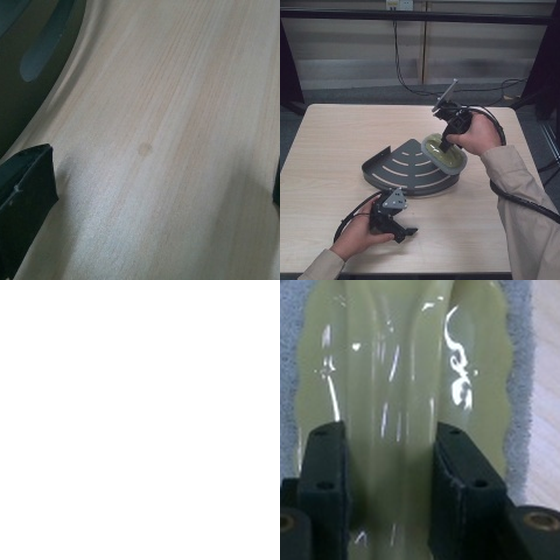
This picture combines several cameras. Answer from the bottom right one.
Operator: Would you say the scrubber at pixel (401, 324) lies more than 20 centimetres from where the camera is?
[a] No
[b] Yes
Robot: a
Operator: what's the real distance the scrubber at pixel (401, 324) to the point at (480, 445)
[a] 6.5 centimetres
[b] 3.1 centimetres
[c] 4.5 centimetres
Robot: c
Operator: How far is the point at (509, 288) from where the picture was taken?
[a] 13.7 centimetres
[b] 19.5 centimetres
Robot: a
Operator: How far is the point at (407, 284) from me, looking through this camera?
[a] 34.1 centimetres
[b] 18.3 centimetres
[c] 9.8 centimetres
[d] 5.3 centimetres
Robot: c
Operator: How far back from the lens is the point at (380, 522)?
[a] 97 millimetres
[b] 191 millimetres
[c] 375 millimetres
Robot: a
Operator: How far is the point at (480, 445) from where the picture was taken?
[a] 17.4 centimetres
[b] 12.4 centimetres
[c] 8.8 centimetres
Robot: b
